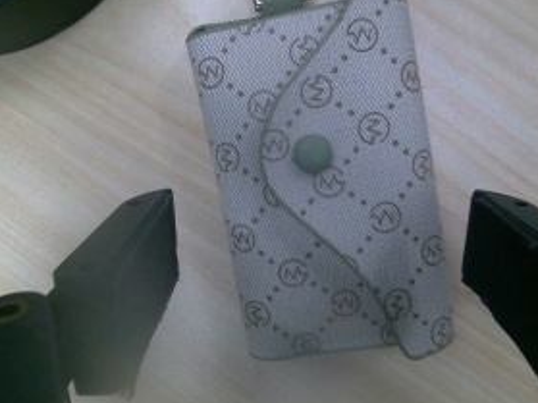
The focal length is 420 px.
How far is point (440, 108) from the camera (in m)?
0.134
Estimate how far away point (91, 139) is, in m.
0.144
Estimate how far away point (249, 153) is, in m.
0.118
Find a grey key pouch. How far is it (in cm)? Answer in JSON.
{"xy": [322, 151], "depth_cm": 11.0}
